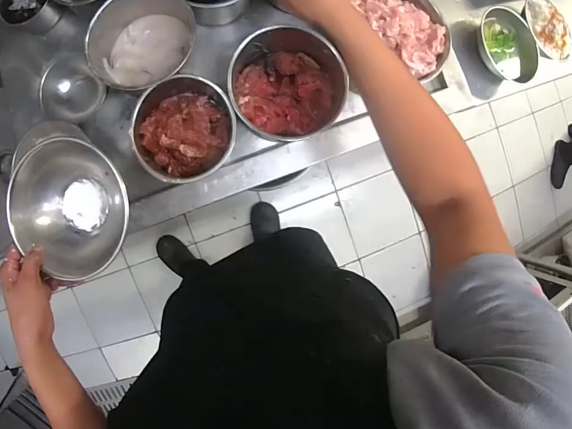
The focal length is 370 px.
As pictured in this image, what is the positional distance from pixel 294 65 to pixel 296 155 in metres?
0.153

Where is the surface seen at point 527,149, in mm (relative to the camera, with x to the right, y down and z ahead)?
(1135, -286, 1439)

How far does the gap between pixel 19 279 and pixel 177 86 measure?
0.384m

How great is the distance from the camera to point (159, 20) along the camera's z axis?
0.543 meters

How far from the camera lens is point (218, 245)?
139.0cm

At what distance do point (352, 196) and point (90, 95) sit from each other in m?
1.080

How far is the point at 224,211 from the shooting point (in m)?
1.380

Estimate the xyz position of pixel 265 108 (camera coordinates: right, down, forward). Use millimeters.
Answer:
(-33, -172, 581)

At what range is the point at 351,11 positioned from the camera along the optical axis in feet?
1.132

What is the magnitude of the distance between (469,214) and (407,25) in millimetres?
336

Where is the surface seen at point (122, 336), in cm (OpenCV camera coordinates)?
(-64.1, 49.5, 131.2)

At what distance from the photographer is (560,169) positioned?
1.415 m

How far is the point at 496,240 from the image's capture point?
315 mm

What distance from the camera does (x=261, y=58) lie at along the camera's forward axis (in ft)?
1.885

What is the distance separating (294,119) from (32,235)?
430 mm

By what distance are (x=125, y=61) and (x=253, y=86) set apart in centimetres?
22.7

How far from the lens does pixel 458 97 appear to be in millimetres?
611

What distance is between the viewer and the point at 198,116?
1.803 ft
